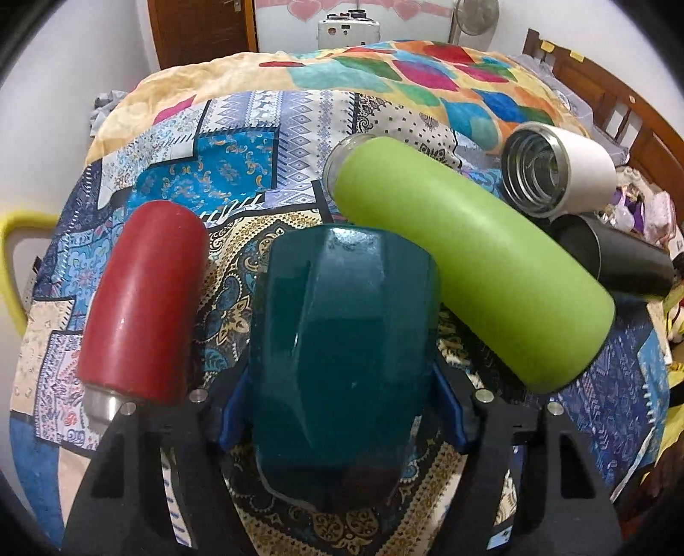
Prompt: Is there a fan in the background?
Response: Yes, there is.

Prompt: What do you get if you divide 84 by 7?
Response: Dividing 84 by 7 gives 12.

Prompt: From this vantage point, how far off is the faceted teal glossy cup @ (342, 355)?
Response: 69 millimeters

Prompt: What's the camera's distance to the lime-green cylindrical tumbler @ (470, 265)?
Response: 103 millimeters

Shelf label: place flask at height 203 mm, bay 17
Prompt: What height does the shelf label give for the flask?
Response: 203 mm

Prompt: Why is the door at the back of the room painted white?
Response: It isn't white; it's brown.

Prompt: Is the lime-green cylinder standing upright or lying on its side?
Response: Lying on its side.

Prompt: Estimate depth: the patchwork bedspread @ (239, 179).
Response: 307 millimeters

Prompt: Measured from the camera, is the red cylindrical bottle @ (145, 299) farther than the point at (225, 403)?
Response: Yes

